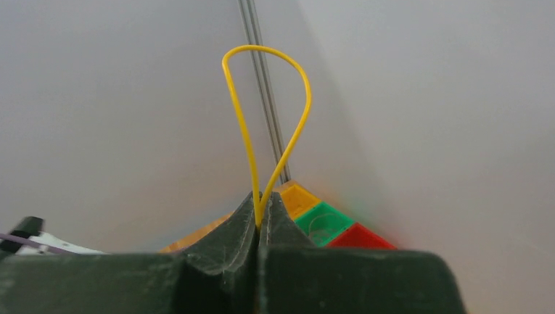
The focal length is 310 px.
| the spot at pixel (138, 74) depth (cm) | 77 |
| the spot at pixel (207, 46) depth (from camera) (cm) | 83 |
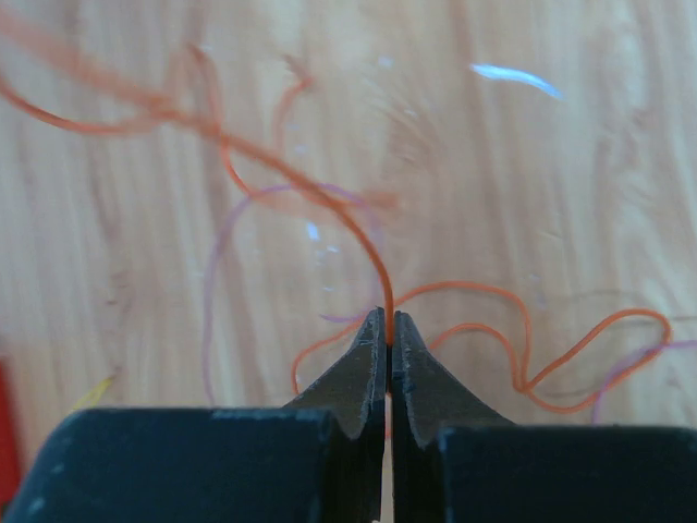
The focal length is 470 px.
| the spot at pixel (105, 388) depth (cm) | 31 |
| the spot at pixel (562, 315) depth (from camera) (cm) | 16 |
